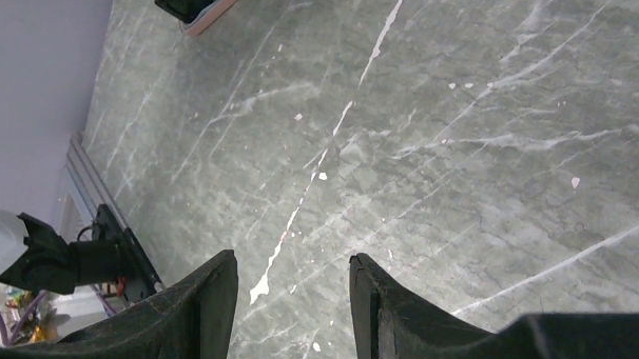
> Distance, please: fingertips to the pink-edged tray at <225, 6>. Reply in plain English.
The gap between the jaw tips and the pink-edged tray at <225, 6> is about 14.5 in.
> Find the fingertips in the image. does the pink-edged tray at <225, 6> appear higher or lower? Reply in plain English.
The pink-edged tray at <225, 6> is higher in the image.
